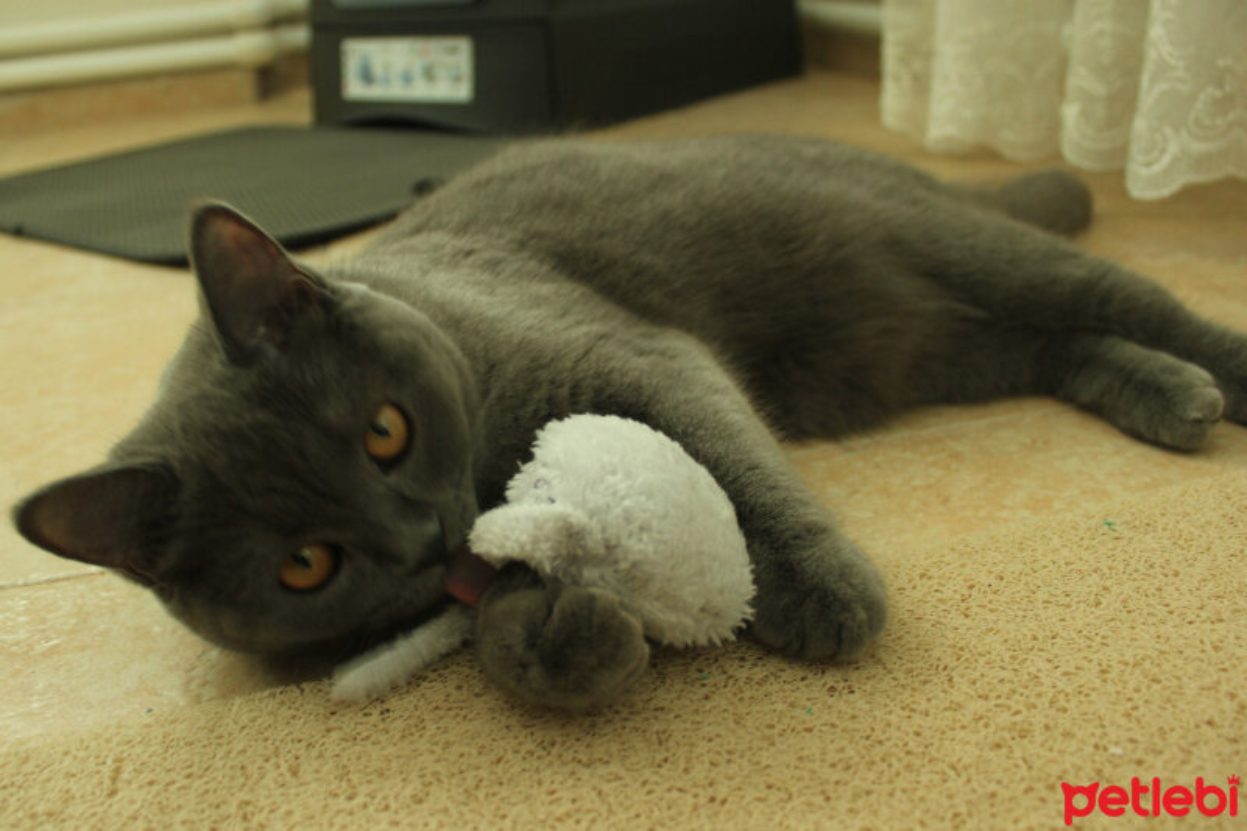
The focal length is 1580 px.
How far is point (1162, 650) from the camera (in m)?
0.395
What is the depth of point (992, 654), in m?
0.402
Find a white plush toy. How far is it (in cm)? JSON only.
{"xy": [599, 543], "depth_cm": 39.7}
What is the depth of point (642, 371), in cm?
46.5
